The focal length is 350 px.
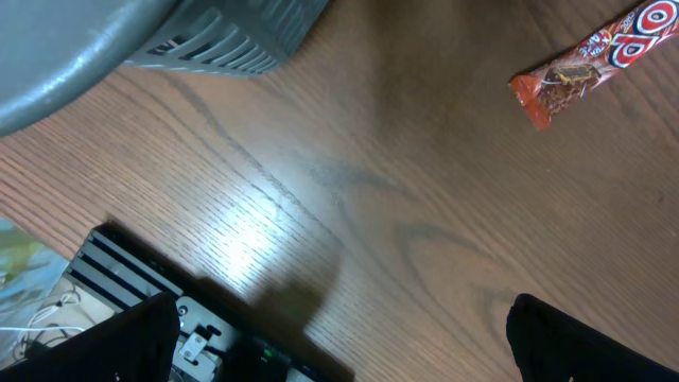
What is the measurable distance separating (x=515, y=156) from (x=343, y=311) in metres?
0.23

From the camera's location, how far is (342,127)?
325 millimetres

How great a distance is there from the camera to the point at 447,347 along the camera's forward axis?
1.196 feet

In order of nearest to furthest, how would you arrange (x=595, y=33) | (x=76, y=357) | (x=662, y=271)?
(x=76, y=357)
(x=595, y=33)
(x=662, y=271)

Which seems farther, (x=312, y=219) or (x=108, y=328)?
(x=312, y=219)

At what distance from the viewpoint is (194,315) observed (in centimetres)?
32.9

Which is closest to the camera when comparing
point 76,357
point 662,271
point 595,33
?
point 76,357

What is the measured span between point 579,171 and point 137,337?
37.8cm

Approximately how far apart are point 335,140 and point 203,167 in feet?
0.43

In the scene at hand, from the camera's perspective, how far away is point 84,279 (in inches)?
13.25

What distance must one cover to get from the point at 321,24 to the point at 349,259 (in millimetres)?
223

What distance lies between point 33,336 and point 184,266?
1438mm

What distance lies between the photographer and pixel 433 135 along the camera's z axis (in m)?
0.33

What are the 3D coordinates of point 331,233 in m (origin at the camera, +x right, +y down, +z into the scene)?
(-0.011, 0.042, 0.344)

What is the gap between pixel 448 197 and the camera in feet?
1.10

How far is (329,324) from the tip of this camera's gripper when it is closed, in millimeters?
287

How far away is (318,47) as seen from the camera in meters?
0.31

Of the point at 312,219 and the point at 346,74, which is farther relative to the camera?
the point at 312,219

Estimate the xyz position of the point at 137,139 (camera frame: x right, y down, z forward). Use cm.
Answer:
(-19.8, -5.0, 33.1)

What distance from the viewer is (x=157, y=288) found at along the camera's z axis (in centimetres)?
33.7

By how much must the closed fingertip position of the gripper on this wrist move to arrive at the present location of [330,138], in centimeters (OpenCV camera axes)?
(-1.0, -8.4, 23.2)

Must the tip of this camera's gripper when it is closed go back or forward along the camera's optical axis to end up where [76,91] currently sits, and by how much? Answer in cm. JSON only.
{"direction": "back", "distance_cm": 3.6}

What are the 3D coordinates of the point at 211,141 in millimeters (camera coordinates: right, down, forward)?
(-125, -48, 330)

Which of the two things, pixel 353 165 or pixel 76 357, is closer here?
pixel 76 357

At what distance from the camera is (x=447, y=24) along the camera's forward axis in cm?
30.8

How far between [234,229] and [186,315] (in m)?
0.09

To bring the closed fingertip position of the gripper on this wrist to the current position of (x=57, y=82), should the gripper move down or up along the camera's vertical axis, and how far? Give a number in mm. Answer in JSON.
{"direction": "up", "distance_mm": 52}
